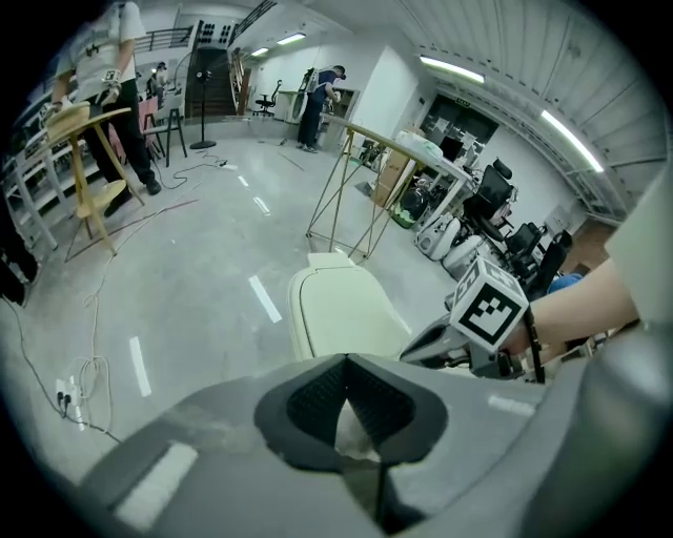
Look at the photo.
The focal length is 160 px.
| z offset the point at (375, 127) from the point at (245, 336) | 1.96 metres |
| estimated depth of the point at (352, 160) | 2.63 metres |
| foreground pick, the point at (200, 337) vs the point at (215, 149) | the point at (200, 337) |
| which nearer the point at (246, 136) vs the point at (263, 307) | the point at (263, 307) |
